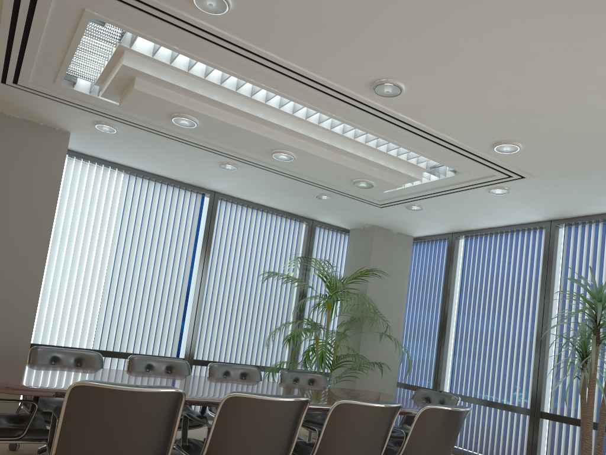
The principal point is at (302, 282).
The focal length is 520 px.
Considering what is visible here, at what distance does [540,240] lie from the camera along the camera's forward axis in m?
6.54

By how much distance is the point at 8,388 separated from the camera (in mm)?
2989

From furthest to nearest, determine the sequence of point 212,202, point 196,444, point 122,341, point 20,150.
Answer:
point 212,202 > point 122,341 > point 20,150 > point 196,444

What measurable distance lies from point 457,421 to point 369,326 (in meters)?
3.41

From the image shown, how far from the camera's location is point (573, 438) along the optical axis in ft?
18.9

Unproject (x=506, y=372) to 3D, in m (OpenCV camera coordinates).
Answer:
(2.58, 1.14, 6.61)

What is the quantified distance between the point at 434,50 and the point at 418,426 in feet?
9.00

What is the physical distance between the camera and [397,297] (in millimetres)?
7945

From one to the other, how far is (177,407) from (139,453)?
12.6 inches

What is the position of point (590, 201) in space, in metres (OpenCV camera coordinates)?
(3.00, -0.85, 5.44)

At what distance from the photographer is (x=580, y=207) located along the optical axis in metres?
5.65

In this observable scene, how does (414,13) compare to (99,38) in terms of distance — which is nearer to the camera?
(414,13)

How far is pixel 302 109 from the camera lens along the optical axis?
4357 millimetres

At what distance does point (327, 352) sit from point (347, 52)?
4.77 metres

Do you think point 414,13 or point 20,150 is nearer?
point 414,13

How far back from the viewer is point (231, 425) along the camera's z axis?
3228 millimetres

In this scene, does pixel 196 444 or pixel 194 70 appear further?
pixel 194 70

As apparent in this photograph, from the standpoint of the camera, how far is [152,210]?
6697 millimetres

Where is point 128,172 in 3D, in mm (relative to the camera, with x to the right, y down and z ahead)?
(-2154, -1370, 6451)

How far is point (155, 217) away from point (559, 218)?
4989 mm

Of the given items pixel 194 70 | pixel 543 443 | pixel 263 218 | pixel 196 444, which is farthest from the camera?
pixel 263 218

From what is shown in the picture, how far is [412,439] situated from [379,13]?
10.0 ft

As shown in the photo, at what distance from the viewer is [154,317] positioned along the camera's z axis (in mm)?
6680
